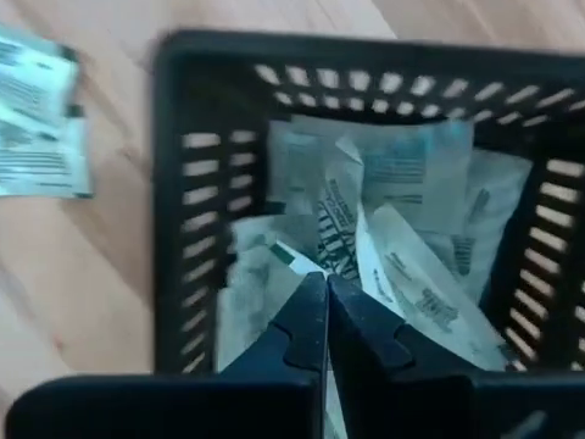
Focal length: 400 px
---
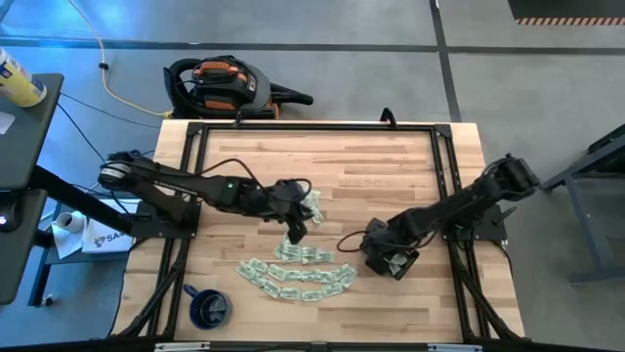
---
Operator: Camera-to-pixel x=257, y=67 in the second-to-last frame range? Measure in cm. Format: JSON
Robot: {"answer_cm": 8.6}
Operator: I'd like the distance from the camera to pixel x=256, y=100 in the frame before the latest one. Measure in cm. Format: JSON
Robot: {"answer_cm": 11.0}
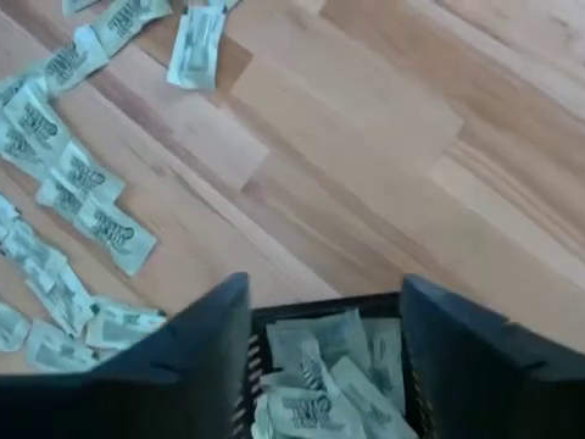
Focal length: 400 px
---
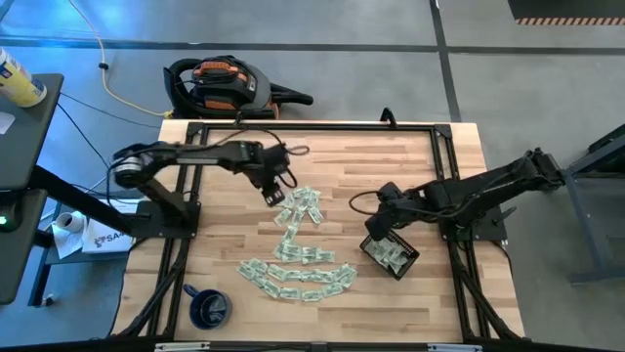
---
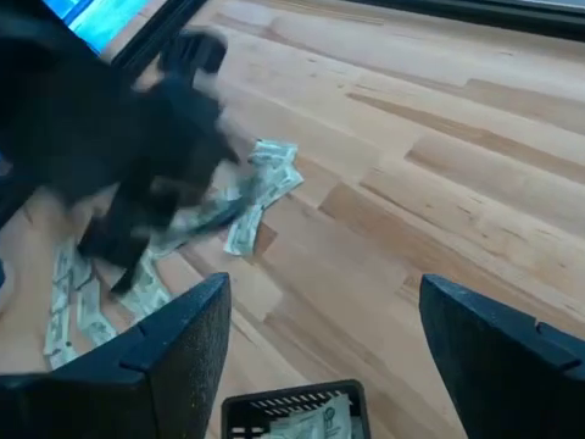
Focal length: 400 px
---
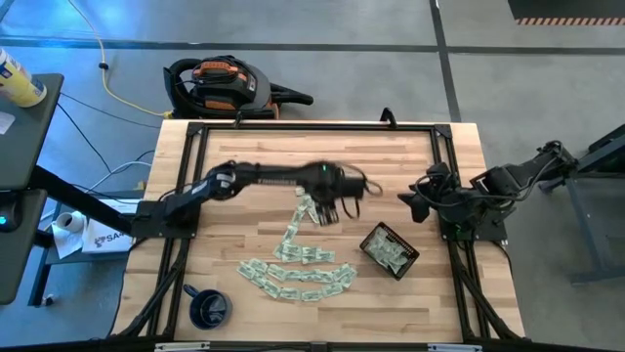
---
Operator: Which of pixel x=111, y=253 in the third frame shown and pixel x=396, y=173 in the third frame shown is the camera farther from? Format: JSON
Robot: {"answer": "pixel x=111, y=253 in the third frame shown"}
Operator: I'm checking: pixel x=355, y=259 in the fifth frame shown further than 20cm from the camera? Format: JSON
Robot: {"answer": true}
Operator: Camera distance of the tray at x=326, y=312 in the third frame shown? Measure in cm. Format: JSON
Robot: {"answer_cm": 23.2}
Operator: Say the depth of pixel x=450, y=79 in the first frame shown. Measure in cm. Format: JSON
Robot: {"answer_cm": 8.3}
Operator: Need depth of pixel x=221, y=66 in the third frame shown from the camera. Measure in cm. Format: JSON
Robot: {"answer_cm": 27.4}
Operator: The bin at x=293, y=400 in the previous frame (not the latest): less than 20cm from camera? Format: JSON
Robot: {"answer": false}
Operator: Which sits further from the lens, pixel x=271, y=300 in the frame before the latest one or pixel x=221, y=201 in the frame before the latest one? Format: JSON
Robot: {"answer": "pixel x=221, y=201 in the frame before the latest one"}
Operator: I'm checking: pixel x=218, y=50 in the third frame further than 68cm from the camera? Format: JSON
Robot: {"answer": false}
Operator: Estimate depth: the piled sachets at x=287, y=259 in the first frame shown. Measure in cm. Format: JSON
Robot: {"answer_cm": 13.1}
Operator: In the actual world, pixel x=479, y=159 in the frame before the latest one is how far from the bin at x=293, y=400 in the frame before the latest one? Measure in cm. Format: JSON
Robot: {"answer_cm": 26.9}
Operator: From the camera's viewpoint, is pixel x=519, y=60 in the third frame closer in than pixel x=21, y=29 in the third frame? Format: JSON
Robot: {"answer": true}
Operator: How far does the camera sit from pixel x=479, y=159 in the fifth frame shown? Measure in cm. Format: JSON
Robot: {"answer_cm": 36.9}
